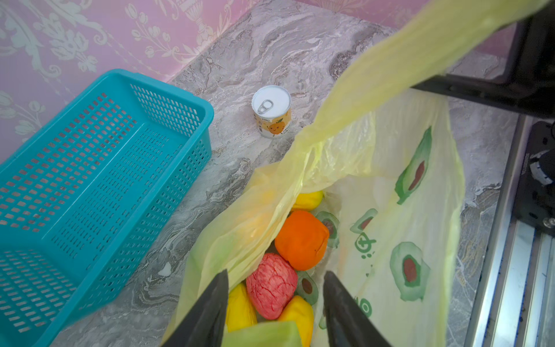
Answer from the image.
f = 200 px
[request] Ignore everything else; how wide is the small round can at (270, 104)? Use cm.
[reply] Roughly 6.8 cm
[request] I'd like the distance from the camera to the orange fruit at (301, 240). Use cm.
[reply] Roughly 25.7 cm
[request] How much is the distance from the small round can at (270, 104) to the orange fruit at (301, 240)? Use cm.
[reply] Roughly 23.1 cm
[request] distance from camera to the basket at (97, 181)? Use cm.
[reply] Roughly 39.1 cm
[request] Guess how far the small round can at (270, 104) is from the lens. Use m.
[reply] Roughly 0.363 m
